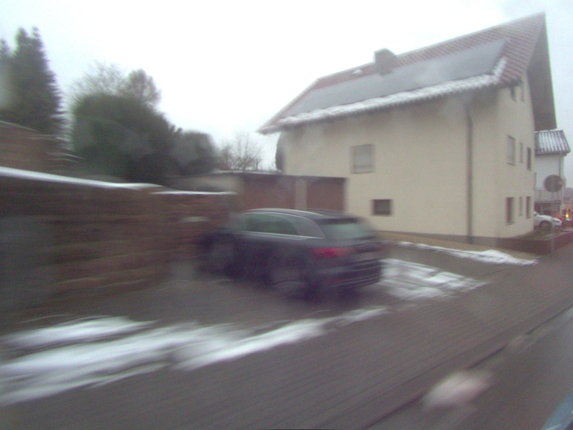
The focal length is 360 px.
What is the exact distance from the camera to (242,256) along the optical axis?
263 inches

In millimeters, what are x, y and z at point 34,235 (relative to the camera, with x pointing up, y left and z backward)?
(-264, 3422, -4992)

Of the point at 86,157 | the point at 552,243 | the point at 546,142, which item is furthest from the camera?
the point at 546,142

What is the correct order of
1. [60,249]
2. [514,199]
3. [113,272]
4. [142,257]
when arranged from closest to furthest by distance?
1. [60,249]
2. [113,272]
3. [142,257]
4. [514,199]

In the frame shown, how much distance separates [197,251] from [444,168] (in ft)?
35.6

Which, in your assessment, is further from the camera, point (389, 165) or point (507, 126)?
point (389, 165)

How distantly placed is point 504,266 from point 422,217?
19.9 ft

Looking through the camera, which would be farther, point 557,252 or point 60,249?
point 557,252

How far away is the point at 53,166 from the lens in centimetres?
835

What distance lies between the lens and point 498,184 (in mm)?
13068

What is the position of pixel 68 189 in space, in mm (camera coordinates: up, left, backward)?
(368, 3219, -5390)

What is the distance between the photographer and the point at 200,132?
17.4m

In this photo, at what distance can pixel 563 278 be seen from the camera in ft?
25.5

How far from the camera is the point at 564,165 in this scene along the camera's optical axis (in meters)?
27.3

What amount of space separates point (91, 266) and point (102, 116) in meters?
5.12

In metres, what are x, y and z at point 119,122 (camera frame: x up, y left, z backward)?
(2.31, 4.34, -9.42)

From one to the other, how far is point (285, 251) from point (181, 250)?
446 centimetres

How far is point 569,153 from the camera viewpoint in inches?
1074

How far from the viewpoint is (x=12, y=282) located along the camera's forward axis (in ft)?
15.6

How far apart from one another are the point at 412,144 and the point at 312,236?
37.5ft

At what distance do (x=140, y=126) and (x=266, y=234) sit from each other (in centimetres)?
553

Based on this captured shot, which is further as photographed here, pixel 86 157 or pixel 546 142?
pixel 546 142

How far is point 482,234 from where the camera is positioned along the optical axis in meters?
13.5
